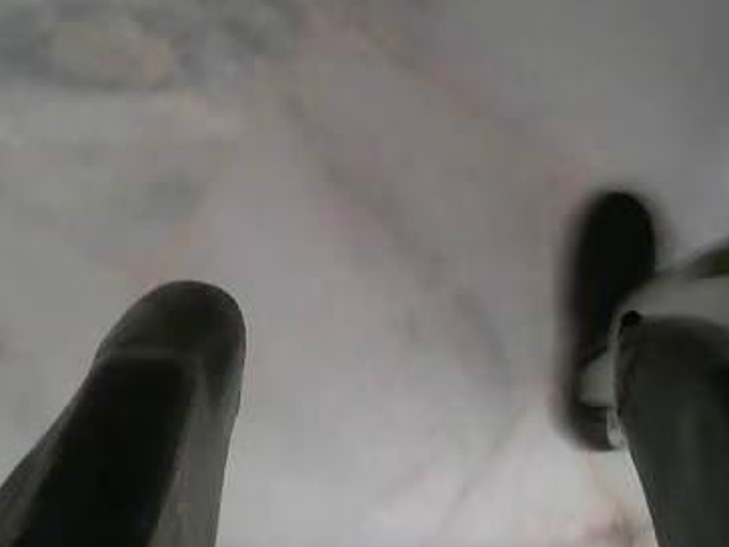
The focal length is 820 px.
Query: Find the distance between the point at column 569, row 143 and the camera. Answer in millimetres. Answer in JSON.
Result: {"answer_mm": 632}
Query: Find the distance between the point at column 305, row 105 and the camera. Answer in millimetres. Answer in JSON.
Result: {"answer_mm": 649}
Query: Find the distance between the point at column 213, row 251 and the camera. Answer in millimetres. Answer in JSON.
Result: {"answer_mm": 674}
